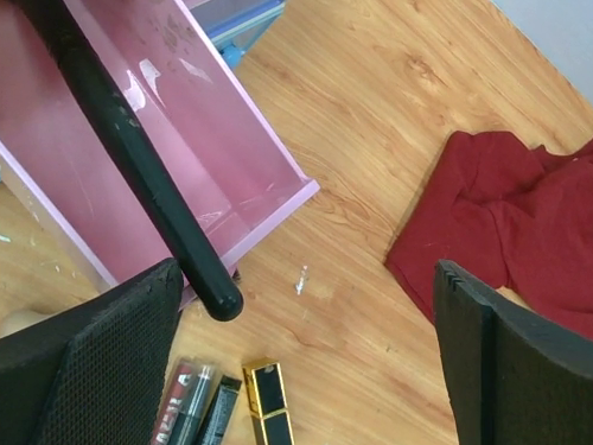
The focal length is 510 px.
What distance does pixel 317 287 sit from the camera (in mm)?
441

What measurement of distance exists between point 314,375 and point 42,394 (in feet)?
1.215

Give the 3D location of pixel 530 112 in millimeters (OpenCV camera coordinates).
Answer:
(282, -133, 591)

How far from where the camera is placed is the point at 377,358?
1.506 feet

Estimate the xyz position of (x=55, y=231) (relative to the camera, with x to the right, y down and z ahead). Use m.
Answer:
(-0.071, 0.003, 0.155)

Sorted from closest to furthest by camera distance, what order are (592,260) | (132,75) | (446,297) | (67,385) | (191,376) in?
(67,385) < (446,297) < (132,75) < (191,376) < (592,260)

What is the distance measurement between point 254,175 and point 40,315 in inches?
8.43

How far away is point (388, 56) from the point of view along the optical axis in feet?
1.656

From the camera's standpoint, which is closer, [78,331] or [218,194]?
[78,331]

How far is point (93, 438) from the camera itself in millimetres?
96

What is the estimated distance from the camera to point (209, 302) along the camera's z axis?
154 millimetres

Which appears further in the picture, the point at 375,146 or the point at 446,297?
the point at 375,146

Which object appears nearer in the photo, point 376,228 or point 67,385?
point 67,385

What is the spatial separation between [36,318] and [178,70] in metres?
0.213

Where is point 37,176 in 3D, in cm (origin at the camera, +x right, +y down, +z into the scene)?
(-10.2, -1.8, 20.6)

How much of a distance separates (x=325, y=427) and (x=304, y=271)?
0.131 meters

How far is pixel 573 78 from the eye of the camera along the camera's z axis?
627 millimetres

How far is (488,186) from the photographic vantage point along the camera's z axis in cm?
53.1

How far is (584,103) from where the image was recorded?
642 millimetres

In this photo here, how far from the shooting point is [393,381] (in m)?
0.464

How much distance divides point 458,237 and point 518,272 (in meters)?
0.099

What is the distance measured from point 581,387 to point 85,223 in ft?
0.624

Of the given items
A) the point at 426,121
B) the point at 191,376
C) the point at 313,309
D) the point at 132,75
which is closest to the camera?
the point at 132,75
